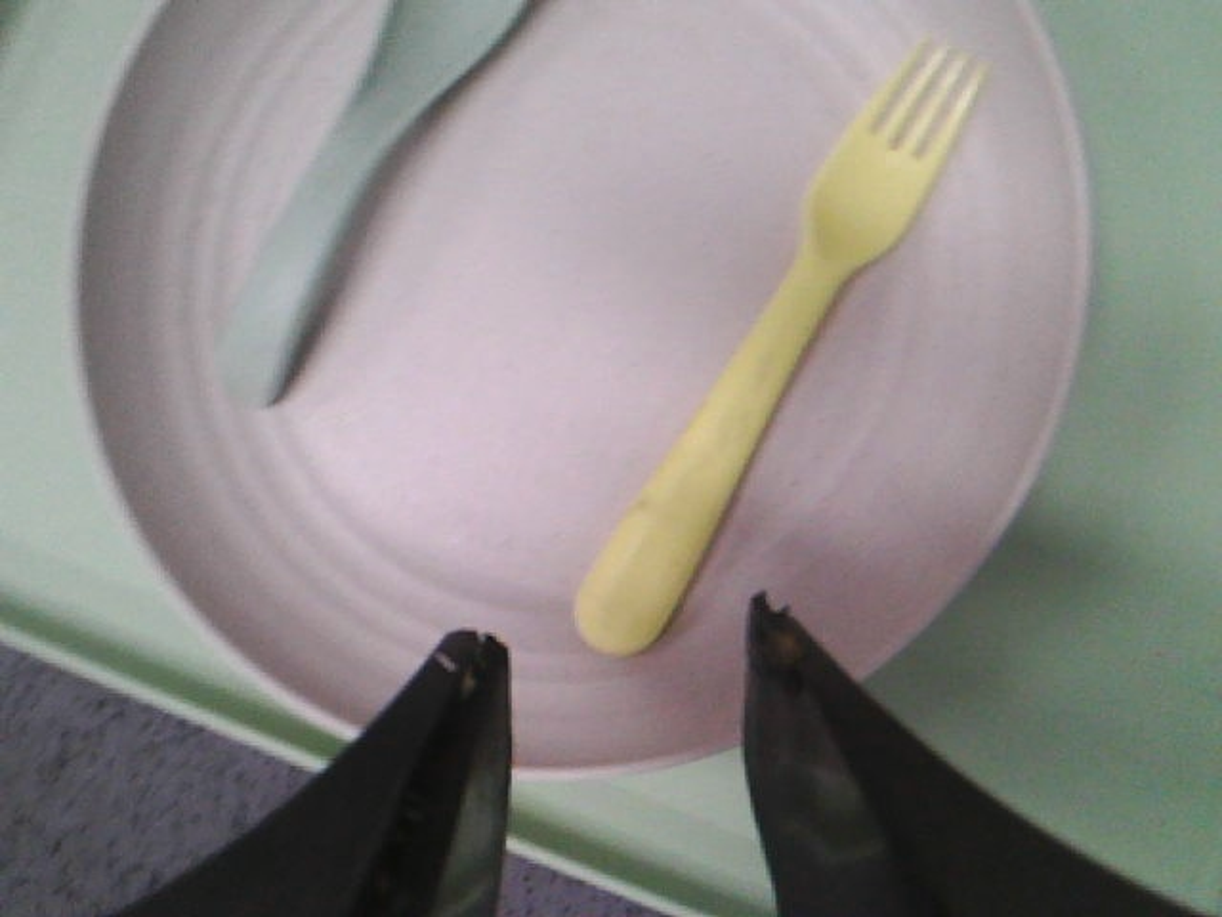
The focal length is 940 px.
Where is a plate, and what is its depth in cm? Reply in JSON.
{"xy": [575, 243], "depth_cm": 23.5}
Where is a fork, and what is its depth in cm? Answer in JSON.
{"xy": [871, 186], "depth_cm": 22.9}
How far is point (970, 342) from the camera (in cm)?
22.3
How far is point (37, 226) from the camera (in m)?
0.24
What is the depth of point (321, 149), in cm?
22.4
